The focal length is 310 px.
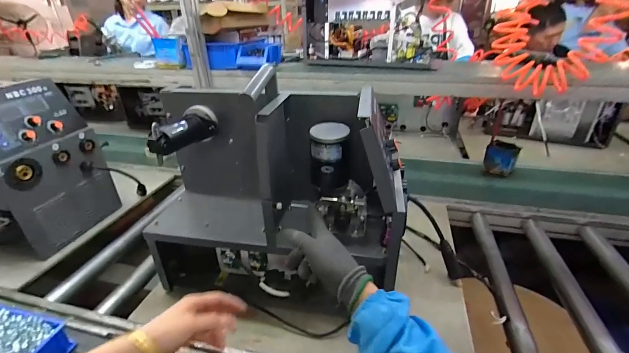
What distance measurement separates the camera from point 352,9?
1.00 meters

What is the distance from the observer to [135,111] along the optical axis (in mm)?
1765

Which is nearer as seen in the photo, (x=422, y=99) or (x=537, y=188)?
(x=537, y=188)

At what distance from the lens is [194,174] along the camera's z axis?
2.443ft

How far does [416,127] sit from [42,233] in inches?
60.78

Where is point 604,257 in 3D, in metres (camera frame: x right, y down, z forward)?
(0.752, 0.209, 0.797)

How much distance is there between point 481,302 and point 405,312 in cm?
48.3

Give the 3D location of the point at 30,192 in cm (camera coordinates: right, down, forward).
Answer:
(-71.6, 4.0, 77.4)

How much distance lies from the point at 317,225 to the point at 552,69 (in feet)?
2.31

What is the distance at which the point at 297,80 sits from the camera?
0.98 metres

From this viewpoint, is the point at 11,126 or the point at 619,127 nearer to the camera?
the point at 11,126

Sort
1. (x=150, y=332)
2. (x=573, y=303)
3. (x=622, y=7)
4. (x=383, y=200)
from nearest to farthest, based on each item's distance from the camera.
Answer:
1. (x=150, y=332)
2. (x=383, y=200)
3. (x=573, y=303)
4. (x=622, y=7)

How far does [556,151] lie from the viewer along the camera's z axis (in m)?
1.67

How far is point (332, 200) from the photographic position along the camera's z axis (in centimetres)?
56.1

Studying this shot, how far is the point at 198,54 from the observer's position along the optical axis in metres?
0.98

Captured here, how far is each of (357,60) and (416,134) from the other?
0.69 m

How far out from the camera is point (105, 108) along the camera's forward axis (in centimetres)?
193.3

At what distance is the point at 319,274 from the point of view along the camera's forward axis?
1.468 ft

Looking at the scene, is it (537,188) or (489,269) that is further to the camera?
(537,188)

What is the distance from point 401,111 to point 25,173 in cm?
149.4

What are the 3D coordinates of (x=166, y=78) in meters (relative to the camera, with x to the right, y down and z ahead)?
(-0.538, -0.354, 1.114)

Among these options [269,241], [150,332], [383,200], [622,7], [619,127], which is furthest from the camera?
[622,7]

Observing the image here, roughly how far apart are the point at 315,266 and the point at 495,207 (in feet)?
2.67
